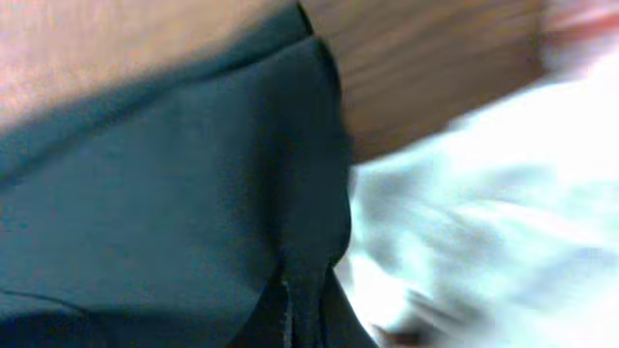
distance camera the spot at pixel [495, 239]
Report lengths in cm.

8.5 centimeters

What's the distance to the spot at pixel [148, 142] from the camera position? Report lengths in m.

0.140 meters

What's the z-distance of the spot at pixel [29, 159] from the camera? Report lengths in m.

0.148 meters

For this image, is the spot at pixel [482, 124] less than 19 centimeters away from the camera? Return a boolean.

true

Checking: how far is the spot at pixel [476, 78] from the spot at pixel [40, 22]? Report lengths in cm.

18.5 centimeters

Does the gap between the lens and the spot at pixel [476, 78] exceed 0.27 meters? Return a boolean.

false

